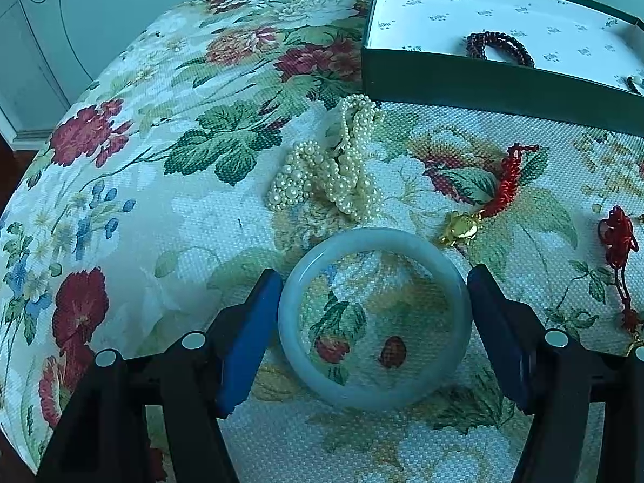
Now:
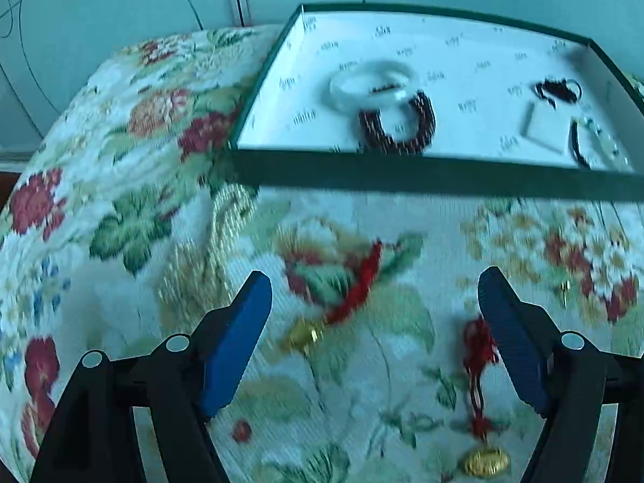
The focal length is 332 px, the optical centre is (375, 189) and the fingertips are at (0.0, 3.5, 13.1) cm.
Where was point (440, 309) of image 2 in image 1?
[574, 210]
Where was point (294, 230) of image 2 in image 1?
[428, 137]
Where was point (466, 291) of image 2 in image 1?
[591, 197]
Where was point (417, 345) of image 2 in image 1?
[564, 241]
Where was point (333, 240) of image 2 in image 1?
[468, 146]
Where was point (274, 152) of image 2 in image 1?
[410, 53]
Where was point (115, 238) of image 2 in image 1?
[203, 151]
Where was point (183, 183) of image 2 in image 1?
[290, 98]
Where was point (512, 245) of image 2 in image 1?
[615, 164]
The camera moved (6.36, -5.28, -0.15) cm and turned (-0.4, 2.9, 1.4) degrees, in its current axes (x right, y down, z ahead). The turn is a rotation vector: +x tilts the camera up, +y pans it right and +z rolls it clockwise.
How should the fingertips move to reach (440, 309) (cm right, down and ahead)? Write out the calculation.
In image 1: (574, 210)
Lens distortion: too large to triangulate
Depth by eye ≈ 15.6 cm
Right of the camera ≈ 3.2 cm
Down from the camera ≈ 6.0 cm
Offset = (right, down, depth) − fingertips = (3.2, 6.0, 15.6) − (0.0, 3.5, 13.1) = (3.2, 2.5, 2.5) cm
Is that point where the fingertips would close? no
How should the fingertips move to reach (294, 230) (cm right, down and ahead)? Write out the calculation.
In image 1: (428, 137)
Lens distortion: small
With the camera's turn undone = (428, 137) rotated by (0.4, -2.9, -1.4) degrees = (410, 134)
Shift in x = 410 − 294 = 116 px
Pixels from centre = 410 − 375 = 35 px
Depth = (focal length × move right − pixels from centre × move ahead) ÷ shift = (332 × 6.36 − 35 × (-0.15)) ÷ 116 = (2111.52 − (-5.25)) ÷ 116 = 2116.77 ÷ 116 = 18.2 cm
Right of the camera = (x − centre x) × depth ÷ focal length = (294 − 375) × 18.2 ÷ 332 = -4.4 cm
Down from the camera = (y − centre y) × depth ÷ focal length = (230 − 189) × 18.2 ÷ 332 = 2.2 cm
Offset = (right, down, depth) − fingertips = (-4.4, 2.2, 18.2) − (0.0, 3.5, 13.1) = (-4.4, -1.3, 5.1) cm
Is that point where the fingertips would close? no
